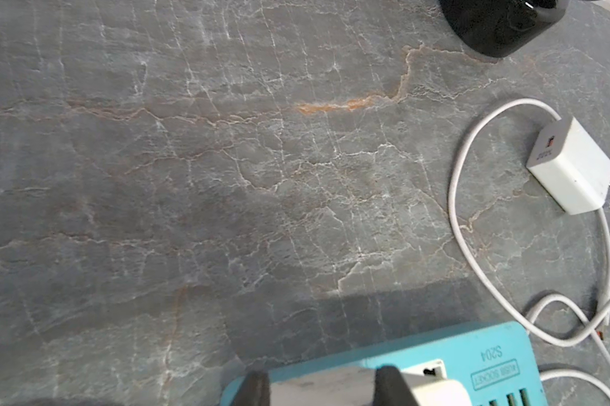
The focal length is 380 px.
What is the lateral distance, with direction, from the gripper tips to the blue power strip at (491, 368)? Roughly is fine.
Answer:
4 inches to the right
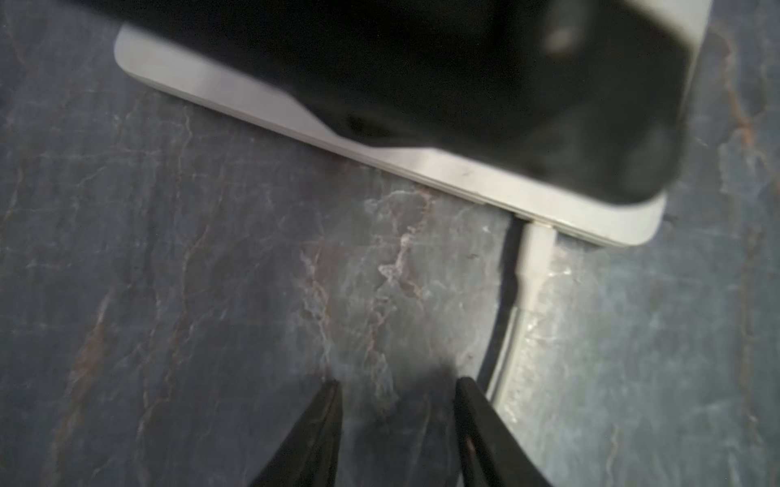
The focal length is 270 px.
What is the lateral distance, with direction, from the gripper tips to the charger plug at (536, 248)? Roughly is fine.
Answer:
2 inches to the right
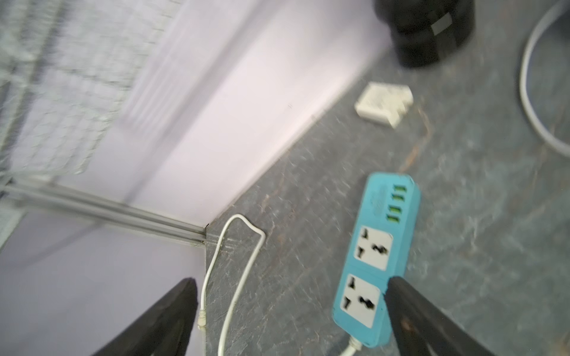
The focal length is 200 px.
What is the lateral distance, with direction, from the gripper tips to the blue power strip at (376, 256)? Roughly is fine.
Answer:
4 inches to the right
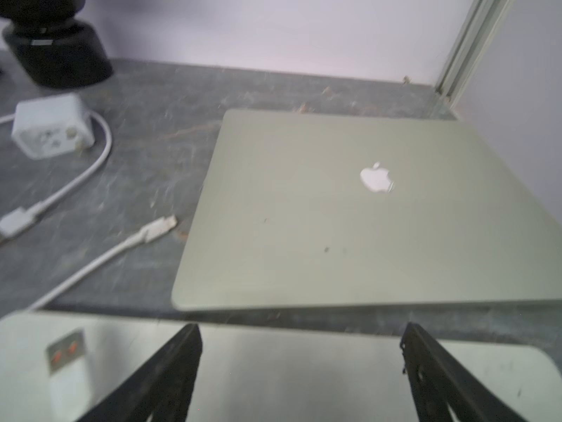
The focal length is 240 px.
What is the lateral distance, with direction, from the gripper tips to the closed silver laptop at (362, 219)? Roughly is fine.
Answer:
2 inches to the right
